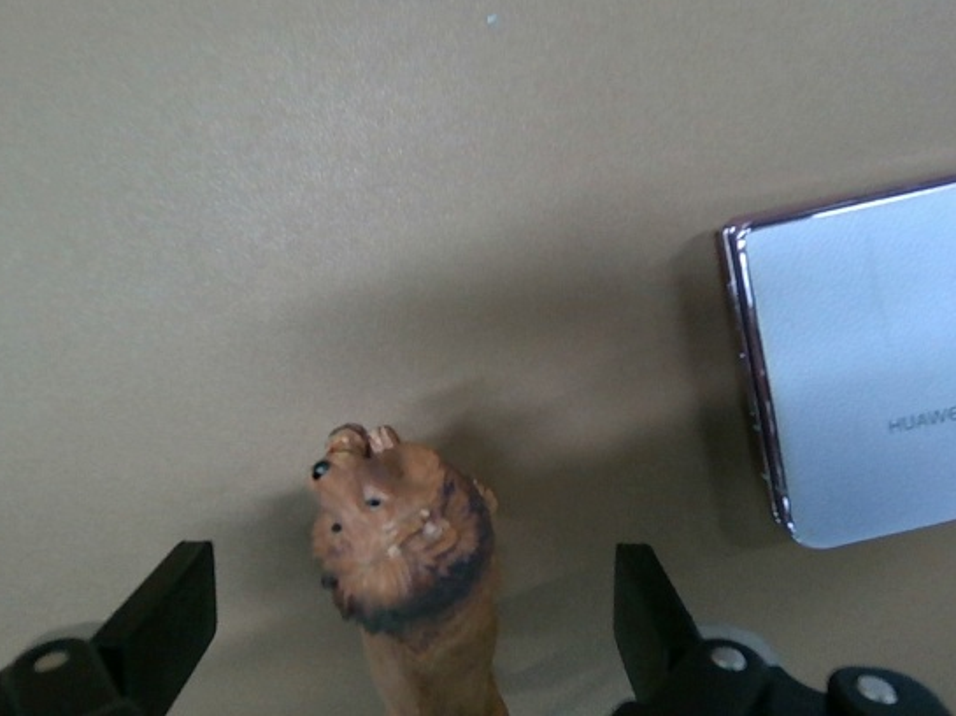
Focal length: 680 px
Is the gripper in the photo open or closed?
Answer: Open
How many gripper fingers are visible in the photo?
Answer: Two
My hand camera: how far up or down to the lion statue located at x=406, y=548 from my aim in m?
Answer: Around 0.020 metres up, I think.
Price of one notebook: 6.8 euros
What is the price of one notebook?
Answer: 6.8 euros
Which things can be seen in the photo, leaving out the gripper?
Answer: An animal figurine and a Huawei device
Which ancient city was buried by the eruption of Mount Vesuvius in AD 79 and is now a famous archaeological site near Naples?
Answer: The city was Pompeii.
